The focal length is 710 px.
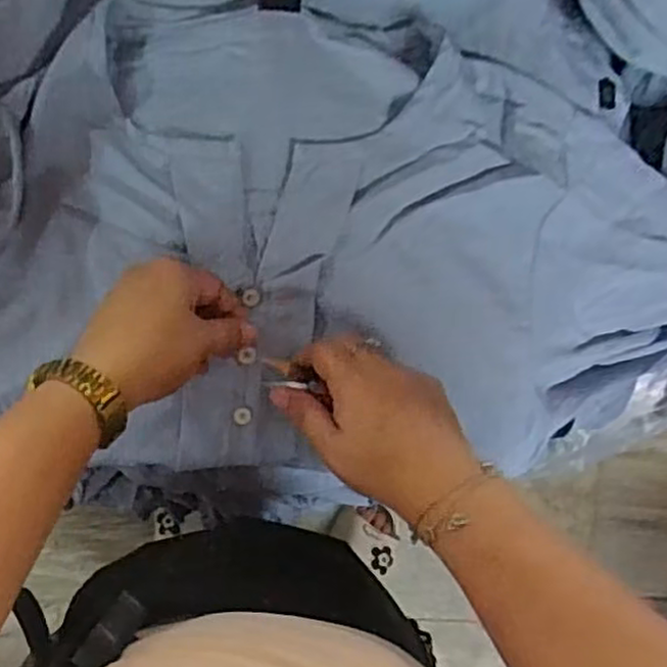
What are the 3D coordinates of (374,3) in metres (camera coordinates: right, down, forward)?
(0.012, -0.185, 0.510)

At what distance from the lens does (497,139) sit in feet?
1.694

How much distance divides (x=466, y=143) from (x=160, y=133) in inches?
7.16

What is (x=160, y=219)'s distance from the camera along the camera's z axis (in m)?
0.440

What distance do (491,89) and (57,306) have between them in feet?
0.959

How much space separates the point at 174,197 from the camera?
442 millimetres

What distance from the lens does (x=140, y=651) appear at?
0.325 metres

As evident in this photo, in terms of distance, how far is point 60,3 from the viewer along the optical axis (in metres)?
0.451

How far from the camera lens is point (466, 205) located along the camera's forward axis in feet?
1.645

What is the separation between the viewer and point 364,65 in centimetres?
49.4

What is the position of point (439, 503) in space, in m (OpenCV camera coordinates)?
(0.052, 0.091, 0.385)

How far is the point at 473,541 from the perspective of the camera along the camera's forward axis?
37.1 cm

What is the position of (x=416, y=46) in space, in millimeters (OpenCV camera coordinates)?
(38, -162, 519)

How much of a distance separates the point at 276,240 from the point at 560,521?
3.250 ft

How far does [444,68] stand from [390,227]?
3.56 inches

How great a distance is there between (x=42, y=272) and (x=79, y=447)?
0.527 ft

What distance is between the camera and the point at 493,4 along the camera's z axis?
20.77 inches

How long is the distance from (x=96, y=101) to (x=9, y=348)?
154mm
